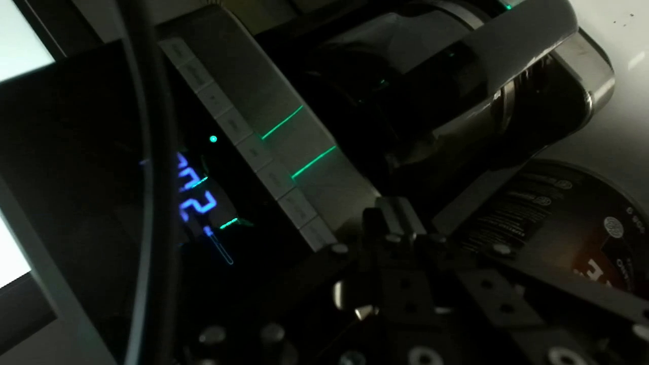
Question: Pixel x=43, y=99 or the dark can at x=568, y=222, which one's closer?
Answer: pixel x=43, y=99

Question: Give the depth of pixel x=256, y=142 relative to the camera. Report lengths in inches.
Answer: approximately 6.9 inches

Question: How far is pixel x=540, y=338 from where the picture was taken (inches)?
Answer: approximately 3.0 inches

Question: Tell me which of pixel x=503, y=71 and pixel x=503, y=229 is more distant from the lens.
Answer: pixel x=503, y=229

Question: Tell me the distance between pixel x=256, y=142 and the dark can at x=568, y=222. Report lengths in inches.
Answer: approximately 9.7 inches

